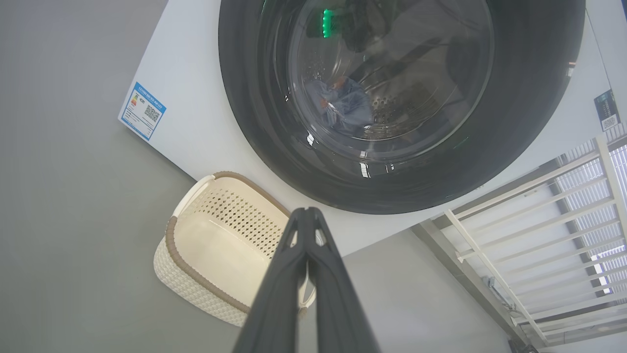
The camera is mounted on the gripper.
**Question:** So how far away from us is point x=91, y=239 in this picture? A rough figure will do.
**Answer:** It's roughly 0.38 metres from the lens.

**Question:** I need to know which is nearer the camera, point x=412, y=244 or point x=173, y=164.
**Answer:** Should be point x=173, y=164.

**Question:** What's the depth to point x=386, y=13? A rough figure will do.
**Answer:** 0.33 metres.

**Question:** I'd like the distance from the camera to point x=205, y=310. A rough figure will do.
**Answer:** That's 0.43 metres.

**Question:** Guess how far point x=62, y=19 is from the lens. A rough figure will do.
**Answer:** About 0.53 metres.

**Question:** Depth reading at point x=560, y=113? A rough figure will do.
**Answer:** Estimated at 0.35 metres.

